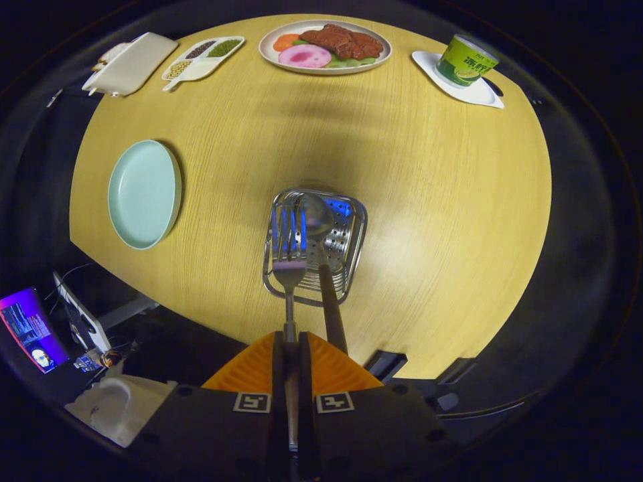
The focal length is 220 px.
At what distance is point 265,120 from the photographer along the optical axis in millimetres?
253

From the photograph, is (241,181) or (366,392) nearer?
(366,392)

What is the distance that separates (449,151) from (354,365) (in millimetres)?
296

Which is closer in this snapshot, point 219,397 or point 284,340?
point 219,397

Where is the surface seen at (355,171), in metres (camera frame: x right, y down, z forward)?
(0.044, -0.097, 0.255)

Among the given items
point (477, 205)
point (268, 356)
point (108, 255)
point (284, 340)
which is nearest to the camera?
point (268, 356)

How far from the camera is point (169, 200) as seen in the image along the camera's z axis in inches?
11.16

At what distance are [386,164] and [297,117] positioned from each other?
0.135 metres

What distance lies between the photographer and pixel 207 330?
34.0 cm

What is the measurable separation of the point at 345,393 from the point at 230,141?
33.4cm

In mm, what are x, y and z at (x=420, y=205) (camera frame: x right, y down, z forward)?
(124, -50, 252)

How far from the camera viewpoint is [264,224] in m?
0.282

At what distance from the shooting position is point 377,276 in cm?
27.4

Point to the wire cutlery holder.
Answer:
(315, 248)

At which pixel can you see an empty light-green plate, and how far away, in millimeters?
[145, 194], 287 millimeters

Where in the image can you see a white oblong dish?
[203,63]

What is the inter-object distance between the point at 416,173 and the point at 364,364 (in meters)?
0.335

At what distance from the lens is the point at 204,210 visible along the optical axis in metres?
0.289

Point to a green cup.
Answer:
(466,60)

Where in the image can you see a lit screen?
[31, 328]

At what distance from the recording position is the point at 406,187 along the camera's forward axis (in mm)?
250

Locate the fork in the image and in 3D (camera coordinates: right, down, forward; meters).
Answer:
(289,274), at (-0.022, 0.027, 0.149)

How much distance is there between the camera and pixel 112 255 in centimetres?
33.6
